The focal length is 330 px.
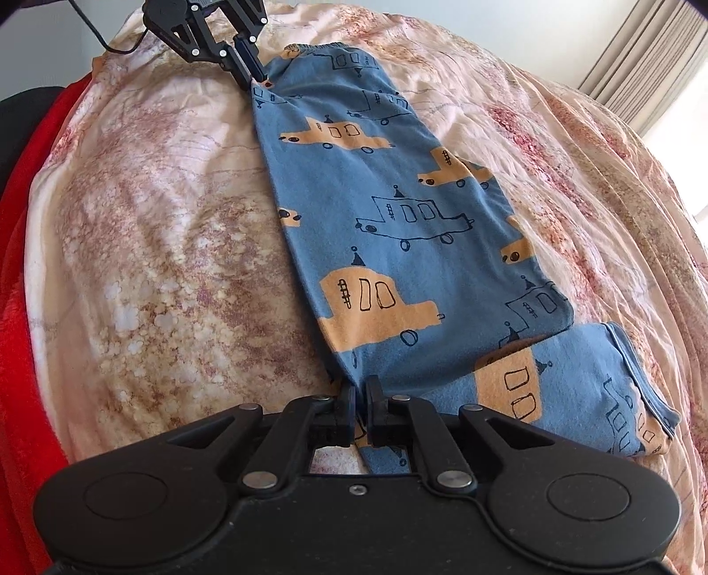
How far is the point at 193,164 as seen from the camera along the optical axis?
7.57 inches

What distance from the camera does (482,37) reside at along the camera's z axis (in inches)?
51.85

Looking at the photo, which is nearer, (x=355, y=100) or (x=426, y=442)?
(x=426, y=442)

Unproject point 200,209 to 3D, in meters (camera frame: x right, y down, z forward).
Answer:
(-0.095, -0.058, 0.178)

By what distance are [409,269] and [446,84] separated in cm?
40.9

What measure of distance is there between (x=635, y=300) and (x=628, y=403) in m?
0.209

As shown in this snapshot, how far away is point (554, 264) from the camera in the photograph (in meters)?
0.245

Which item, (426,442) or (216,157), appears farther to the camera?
(216,157)

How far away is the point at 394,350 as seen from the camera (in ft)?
0.527

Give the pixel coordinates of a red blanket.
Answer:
(17,309)

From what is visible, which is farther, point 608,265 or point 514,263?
point 608,265

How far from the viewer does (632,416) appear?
169 mm

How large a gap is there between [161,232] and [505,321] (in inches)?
8.24

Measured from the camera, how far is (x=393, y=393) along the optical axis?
0.147 metres

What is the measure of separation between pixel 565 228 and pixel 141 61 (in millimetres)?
536

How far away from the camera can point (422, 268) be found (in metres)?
0.210

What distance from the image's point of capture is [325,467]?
0.419ft

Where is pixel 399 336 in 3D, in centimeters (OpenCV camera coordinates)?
(2.2, 1.6, 17.4)
